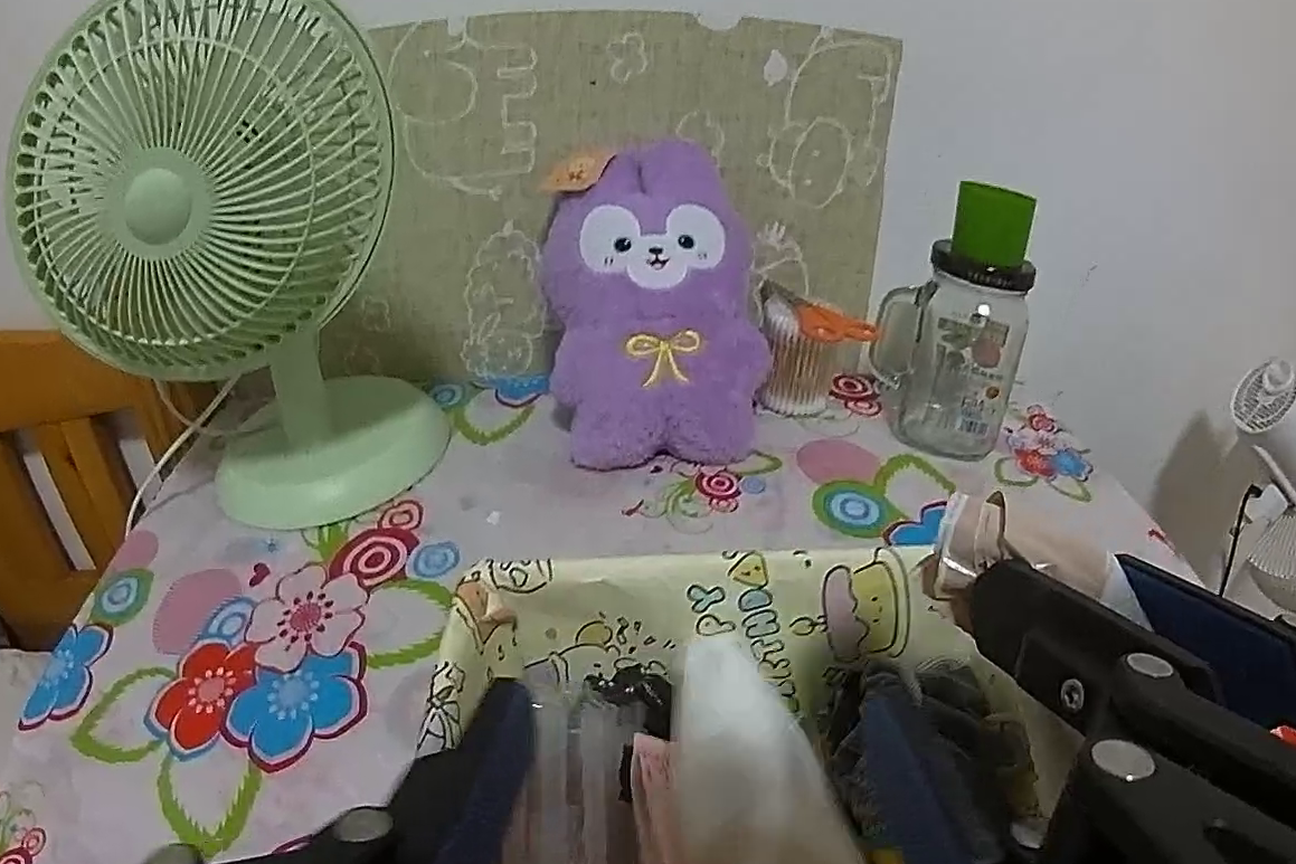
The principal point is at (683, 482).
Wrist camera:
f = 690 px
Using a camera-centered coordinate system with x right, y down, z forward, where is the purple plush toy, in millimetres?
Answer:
(-26, -120, 394)
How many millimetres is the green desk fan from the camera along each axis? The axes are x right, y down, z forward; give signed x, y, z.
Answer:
(-208, -140, 209)
